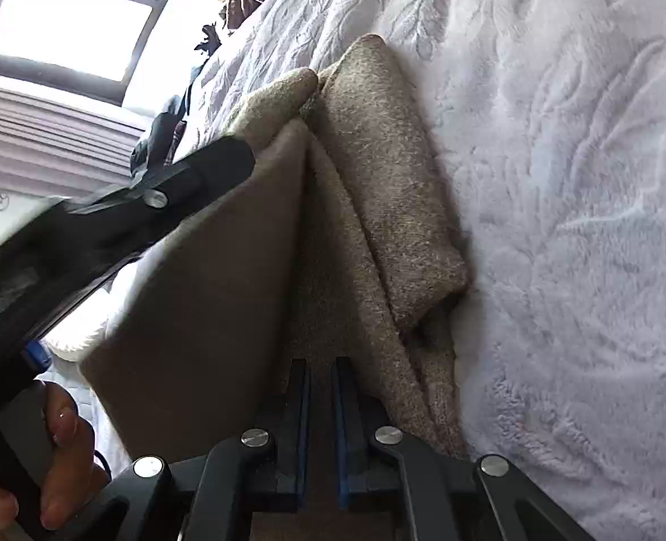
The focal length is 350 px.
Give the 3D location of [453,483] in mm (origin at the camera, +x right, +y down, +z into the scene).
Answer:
(27, 46, 61)

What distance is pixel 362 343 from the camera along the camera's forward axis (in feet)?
0.340

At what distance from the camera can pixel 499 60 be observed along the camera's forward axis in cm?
9.2

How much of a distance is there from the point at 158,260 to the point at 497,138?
111mm

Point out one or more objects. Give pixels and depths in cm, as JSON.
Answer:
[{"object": "brown fuzzy knit garment", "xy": [382, 191], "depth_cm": 11.8}, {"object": "pale lilac embossed plush bedspread", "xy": [608, 235], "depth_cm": 5.7}]

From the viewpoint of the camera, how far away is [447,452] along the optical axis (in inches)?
3.02

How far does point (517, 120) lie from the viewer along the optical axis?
3.29 inches

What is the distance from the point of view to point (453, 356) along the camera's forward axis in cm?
8.7

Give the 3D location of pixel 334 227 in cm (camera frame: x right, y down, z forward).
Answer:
(0.1, -1.5, 11.9)

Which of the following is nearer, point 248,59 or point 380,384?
point 380,384

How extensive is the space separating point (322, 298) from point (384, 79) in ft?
0.324

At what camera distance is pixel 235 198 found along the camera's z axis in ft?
0.361

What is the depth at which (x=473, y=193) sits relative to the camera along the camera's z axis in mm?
94

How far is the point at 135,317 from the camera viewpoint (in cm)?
9.6

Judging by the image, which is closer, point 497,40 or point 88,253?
point 88,253

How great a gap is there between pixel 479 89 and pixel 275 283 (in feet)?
0.328

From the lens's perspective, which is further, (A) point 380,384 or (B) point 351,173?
(B) point 351,173

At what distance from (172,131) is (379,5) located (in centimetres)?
74.0
